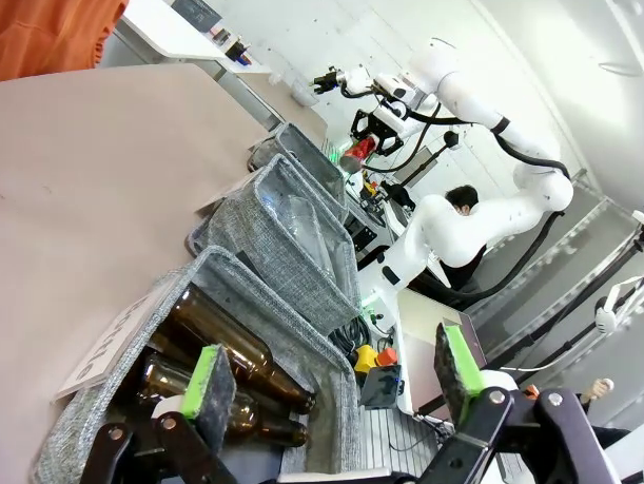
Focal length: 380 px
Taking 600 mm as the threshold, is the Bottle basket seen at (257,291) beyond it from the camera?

no

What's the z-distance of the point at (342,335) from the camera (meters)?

I'd say 0.880 m.

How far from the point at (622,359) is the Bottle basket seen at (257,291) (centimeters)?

I get 302.3 cm.

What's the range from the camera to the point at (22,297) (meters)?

I'd estimate 0.237 m.

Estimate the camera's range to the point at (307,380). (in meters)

I'd say 0.428 m.

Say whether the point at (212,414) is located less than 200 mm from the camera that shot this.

yes

